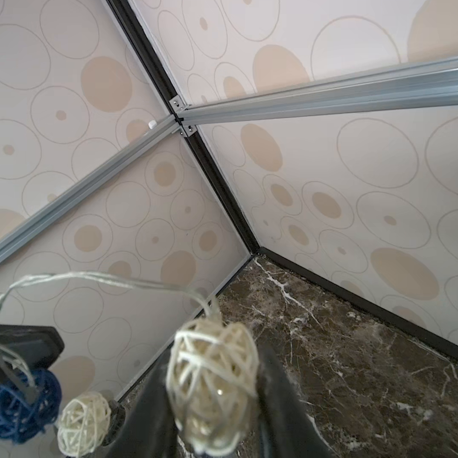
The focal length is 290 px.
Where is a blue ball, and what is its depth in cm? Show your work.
Position in the image: (17, 419)
Edges: (11, 381), (39, 431)
Size in the image = √((39 − 11)² + (431 − 381)²) = 57 px
Actual size ≈ 2.9 cm
Depth = focal length × actual size / size in the image = 290 × 2.9 / 57 = 14.8 cm
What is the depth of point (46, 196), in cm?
58.4
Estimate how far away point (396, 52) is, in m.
0.28
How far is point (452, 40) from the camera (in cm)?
23.9
